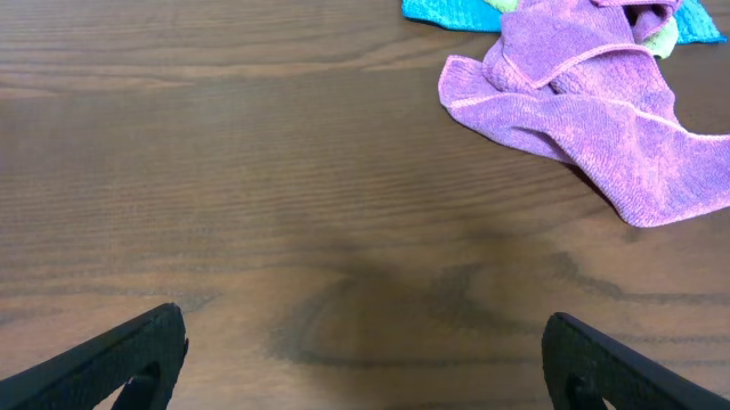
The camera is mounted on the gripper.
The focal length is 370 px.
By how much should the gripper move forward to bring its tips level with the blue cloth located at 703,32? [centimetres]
30.8 cm

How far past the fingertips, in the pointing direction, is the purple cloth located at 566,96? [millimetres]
179 mm

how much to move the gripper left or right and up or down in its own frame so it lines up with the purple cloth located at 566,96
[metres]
0.134 m to the right; 0.035 m up

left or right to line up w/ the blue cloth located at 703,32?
Right

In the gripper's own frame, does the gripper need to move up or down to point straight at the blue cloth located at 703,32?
Up

